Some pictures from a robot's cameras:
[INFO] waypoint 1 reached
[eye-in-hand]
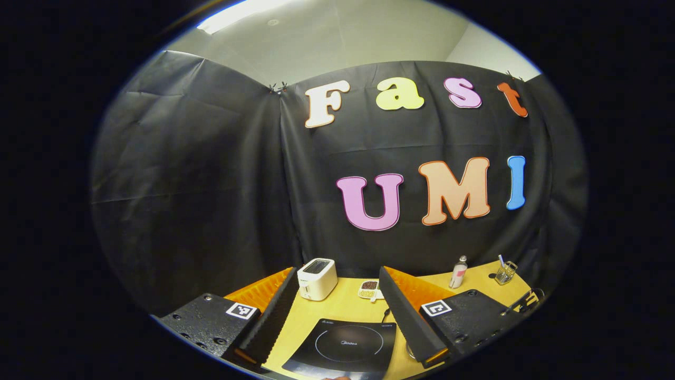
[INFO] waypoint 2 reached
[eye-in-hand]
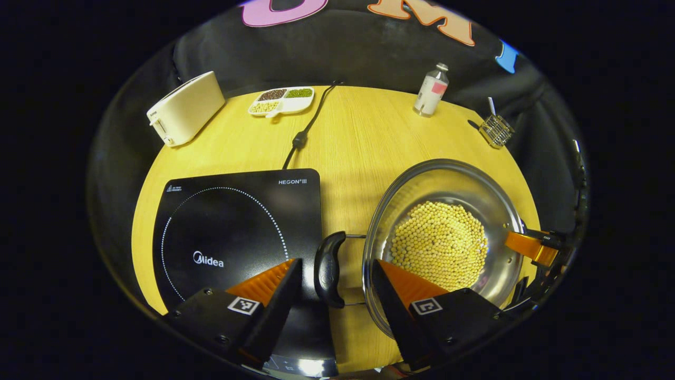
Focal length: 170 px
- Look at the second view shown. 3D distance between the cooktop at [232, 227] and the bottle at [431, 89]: 488 millimetres.
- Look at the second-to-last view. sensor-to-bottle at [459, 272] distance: 493 millimetres.
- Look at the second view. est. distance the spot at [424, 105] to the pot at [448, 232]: 353 millimetres.
